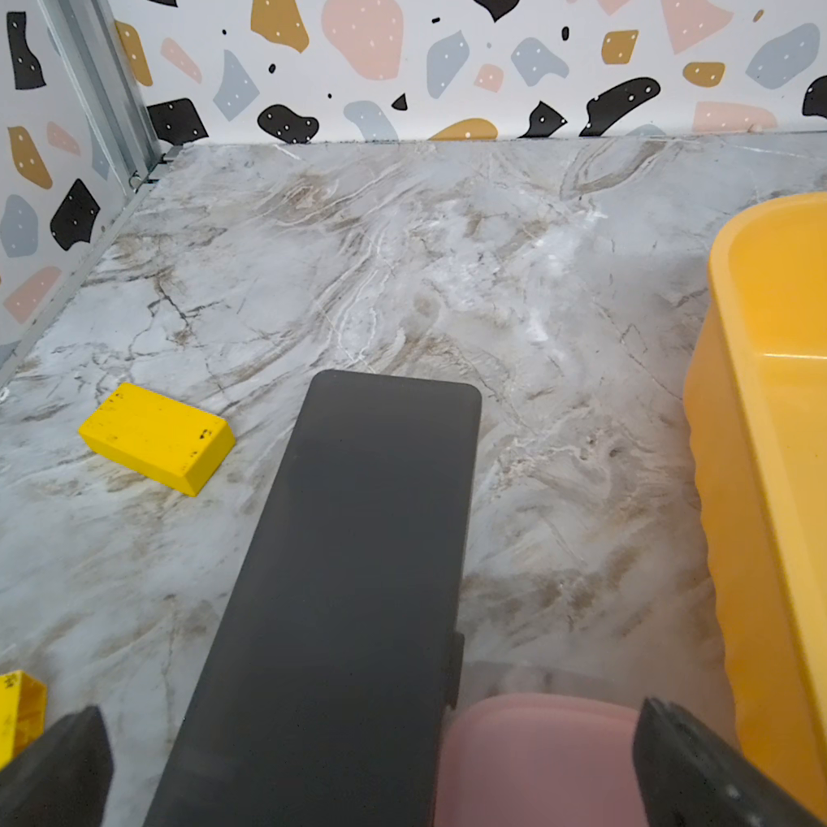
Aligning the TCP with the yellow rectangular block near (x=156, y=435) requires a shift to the left.
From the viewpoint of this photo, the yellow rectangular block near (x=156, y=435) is 226 mm away.
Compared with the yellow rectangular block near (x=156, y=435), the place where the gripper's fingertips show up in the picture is lower.
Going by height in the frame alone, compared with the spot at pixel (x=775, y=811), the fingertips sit higher.
